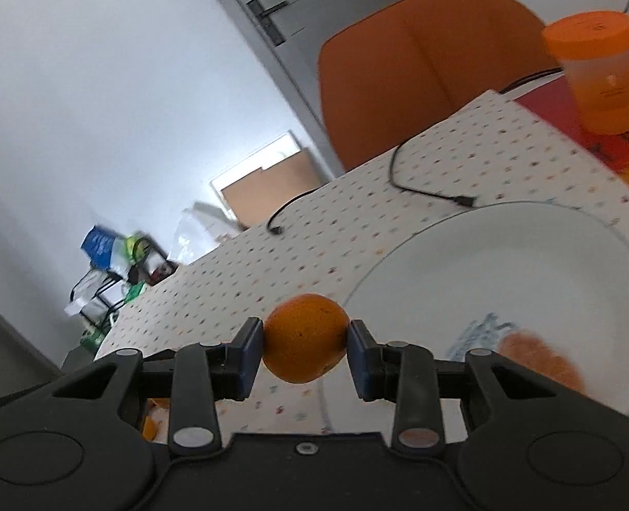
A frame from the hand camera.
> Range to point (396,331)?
260 mm
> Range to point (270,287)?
418 mm
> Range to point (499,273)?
247 mm
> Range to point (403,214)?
384 mm
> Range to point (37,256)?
1984 mm
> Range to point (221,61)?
1486 mm
